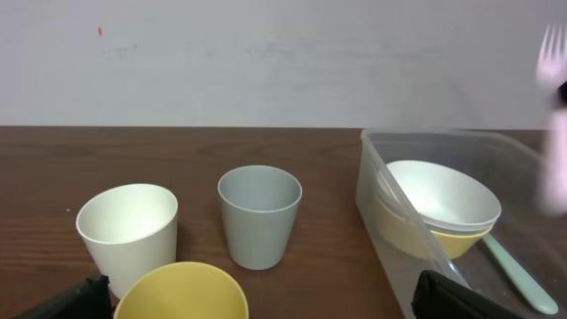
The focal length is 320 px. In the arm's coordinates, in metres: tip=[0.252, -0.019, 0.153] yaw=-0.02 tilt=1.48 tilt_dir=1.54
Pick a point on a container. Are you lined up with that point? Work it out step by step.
Container: at (382, 211)
Spot straight below the gripper: below the image
Error right in the image ~ 0.127 m
Error up in the image ~ 0.176 m
Image right, in the arm's axes = (cos(yaw), sin(yaw)) = (cos(-0.02), sin(-0.02)) = (1.000, -0.020)
Image up, in the arm's axes = (-sin(yaw), cos(yaw)) = (0.020, 1.000)
Move = error right * image right + error up * image up = 0.127 * (1.000, -0.020) + 0.176 * (0.020, 1.000) = (0.131, 0.173) m
New position = tip + move = (0.252, -0.019) + (0.131, 0.173) = (0.383, 0.154) m
Distance to move = sqrt(0.131**2 + 0.173**2) = 0.217 m
Lined up (within 0.02 m)? 0.217 >= 0.02, so no
